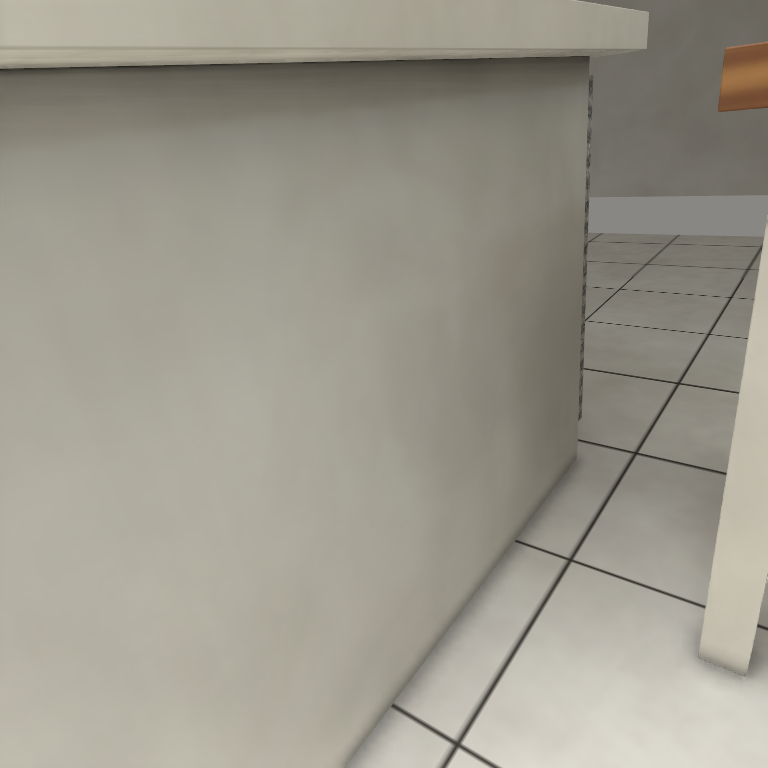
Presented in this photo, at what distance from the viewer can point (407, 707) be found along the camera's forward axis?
87.5 centimetres

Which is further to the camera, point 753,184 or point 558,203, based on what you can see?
point 753,184

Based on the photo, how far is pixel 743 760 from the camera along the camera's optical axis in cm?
75.6

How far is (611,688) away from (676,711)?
0.09 meters

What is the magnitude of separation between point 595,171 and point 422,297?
4425 millimetres

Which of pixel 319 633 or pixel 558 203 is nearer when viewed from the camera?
pixel 319 633

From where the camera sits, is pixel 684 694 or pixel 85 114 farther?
pixel 684 694

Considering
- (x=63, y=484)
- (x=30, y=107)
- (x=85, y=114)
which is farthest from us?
(x=63, y=484)

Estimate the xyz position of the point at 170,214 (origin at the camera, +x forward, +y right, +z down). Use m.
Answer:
(0.456, -0.165, -0.131)

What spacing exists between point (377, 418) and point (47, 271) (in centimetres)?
41.2

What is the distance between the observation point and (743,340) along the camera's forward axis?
6.286ft

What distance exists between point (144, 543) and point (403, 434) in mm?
371

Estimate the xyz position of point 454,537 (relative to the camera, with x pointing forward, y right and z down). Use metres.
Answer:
(0.952, 0.114, 0.248)

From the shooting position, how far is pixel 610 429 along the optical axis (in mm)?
1514

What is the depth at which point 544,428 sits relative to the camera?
1198 millimetres

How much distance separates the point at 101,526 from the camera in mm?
454

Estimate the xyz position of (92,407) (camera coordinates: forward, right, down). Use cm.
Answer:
(43.2, -21.4, 1.7)

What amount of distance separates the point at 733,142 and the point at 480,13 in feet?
13.90

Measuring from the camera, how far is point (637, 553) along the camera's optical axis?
1.11 metres

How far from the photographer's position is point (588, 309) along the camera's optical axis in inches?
92.27

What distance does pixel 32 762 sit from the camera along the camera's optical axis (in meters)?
0.44

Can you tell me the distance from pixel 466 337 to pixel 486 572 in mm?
472

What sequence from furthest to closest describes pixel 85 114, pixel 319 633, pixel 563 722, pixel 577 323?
pixel 577 323
pixel 563 722
pixel 319 633
pixel 85 114
